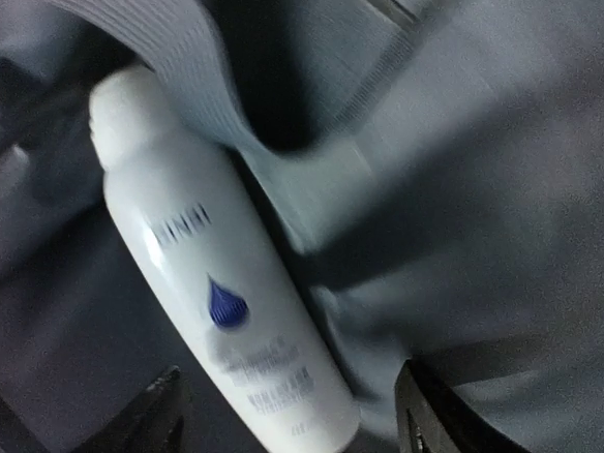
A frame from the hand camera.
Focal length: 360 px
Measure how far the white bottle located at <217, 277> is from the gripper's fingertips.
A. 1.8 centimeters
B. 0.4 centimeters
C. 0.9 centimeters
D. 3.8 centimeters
D
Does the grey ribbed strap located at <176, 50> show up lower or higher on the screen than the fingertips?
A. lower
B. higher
B
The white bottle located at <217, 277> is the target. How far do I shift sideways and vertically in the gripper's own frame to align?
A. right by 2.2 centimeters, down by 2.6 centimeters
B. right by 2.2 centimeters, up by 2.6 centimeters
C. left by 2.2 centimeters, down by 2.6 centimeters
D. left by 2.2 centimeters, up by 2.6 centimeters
D
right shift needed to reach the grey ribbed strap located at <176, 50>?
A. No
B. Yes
A
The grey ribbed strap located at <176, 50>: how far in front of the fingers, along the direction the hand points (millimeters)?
8 millimeters
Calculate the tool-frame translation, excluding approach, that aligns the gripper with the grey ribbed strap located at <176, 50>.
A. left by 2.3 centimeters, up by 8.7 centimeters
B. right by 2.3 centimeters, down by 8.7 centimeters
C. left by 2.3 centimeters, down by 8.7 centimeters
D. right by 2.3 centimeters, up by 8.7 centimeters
A
